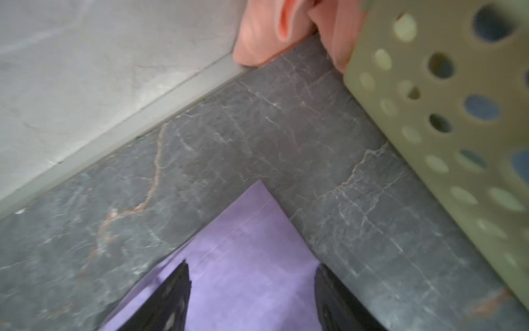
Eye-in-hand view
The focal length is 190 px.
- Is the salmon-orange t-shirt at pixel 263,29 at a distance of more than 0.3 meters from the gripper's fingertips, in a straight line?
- No.
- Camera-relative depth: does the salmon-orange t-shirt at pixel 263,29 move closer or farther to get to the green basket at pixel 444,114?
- Closer.
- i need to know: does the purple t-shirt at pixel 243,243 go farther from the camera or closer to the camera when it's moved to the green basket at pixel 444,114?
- Closer.
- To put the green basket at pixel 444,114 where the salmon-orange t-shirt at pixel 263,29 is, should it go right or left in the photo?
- Left.
